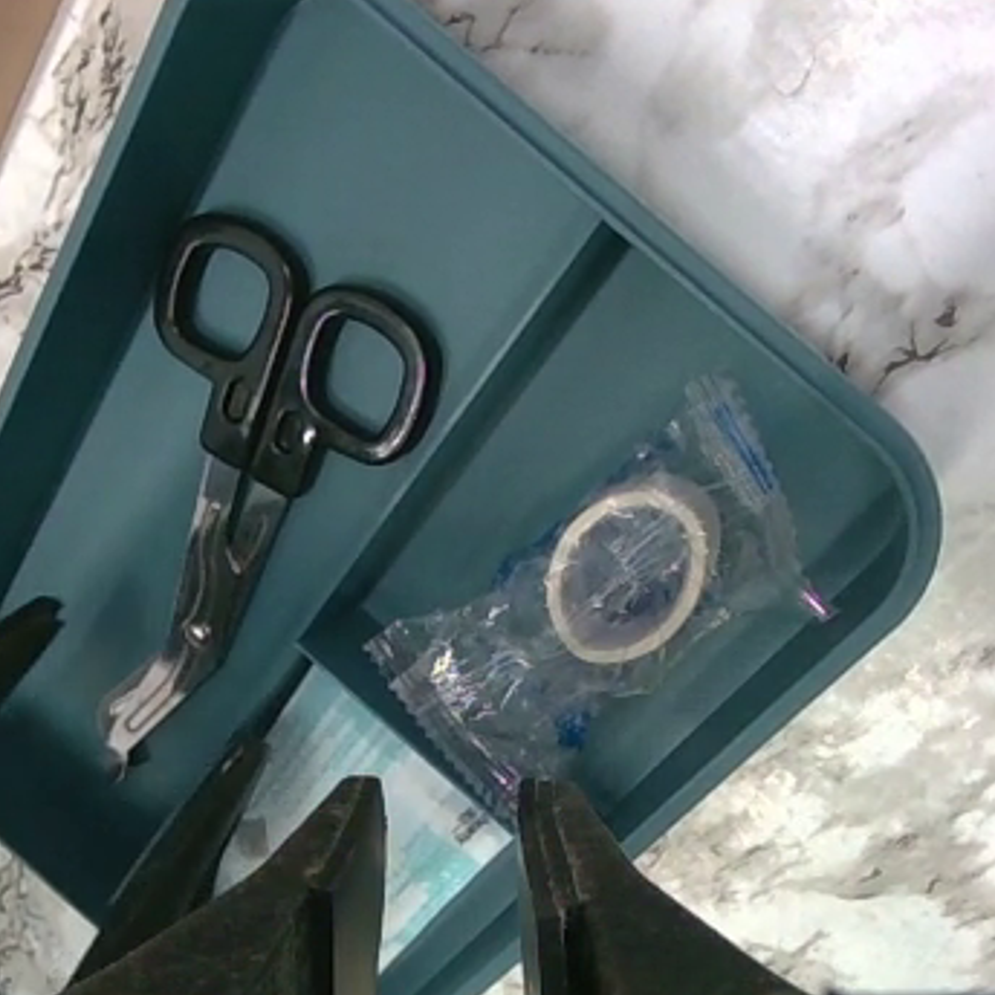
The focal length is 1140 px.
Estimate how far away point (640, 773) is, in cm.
23.8
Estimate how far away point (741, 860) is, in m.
0.244
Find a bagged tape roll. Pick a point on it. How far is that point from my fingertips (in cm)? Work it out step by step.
Where the fingertips would meet: at (450, 796), depth ≈ 14.9 cm
Bagged tape roll: at (634, 562), depth ≈ 21.0 cm
Forward = object depth − fingertip depth = 21.0 − 14.9 = 6.1 cm
Right of the fingertips ≈ 3.1 cm
Down from the fingertips ≈ -3.5 cm
Distance = √(forward² + right² + down²) = √(6.1² + 3.1² + (-3.5)²) = 7.7 cm
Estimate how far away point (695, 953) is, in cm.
8.7
